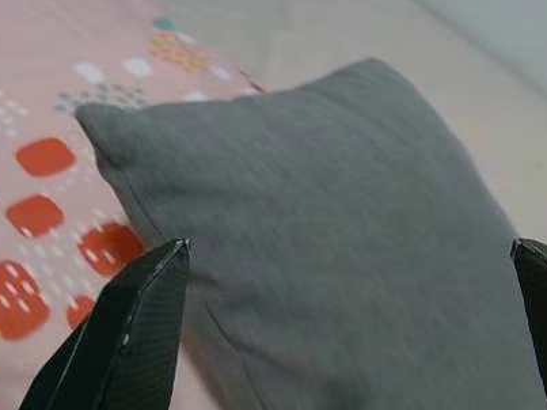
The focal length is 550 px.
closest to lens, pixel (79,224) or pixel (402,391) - pixel (402,391)
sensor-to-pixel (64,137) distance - 37 cm
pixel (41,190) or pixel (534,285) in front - pixel (534,285)
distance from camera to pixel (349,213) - 27 cm
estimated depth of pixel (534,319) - 10 cm
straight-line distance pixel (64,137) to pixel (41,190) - 4 cm
